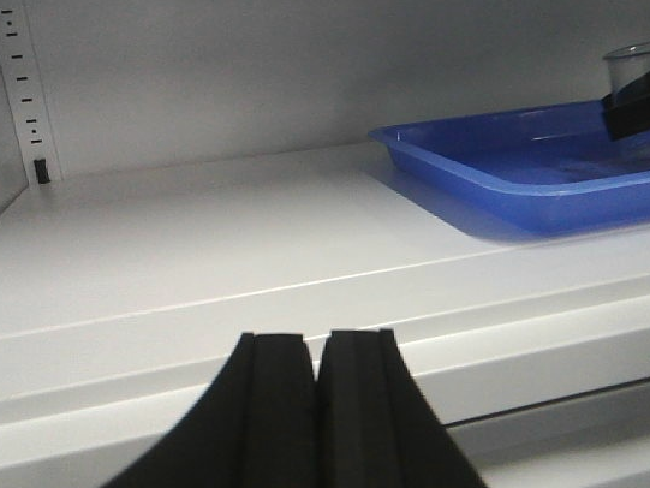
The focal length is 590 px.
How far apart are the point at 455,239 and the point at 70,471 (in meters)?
0.22

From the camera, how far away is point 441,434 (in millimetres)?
85

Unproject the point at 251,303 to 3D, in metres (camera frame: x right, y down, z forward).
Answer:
(-0.034, 0.028, 0.278)

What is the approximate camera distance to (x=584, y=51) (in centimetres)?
68.4

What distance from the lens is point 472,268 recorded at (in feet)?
0.97

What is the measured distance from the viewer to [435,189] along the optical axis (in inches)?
16.83

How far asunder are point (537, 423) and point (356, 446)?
0.622 feet

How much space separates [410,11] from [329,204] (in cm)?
30.3

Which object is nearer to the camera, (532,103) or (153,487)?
(153,487)

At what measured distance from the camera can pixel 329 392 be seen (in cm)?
9.4

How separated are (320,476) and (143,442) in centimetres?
14.3

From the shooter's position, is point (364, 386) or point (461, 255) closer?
point (364, 386)

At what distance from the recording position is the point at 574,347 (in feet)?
0.78

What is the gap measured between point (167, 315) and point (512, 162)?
328 mm

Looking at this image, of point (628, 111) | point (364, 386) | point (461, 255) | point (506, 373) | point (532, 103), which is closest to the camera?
point (364, 386)

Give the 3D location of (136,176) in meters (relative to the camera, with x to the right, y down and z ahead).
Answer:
(-0.180, -0.065, 0.561)

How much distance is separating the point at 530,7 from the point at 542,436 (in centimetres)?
54.1

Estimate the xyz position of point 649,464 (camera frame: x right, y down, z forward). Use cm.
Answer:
(14.2, 9.6, 26.7)

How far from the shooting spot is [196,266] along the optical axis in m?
0.33

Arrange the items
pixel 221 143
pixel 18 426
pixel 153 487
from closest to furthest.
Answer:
pixel 153 487, pixel 18 426, pixel 221 143

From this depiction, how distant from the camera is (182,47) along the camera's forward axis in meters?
0.57

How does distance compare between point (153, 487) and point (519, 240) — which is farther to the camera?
point (519, 240)

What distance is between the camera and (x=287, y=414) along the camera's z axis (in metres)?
0.09
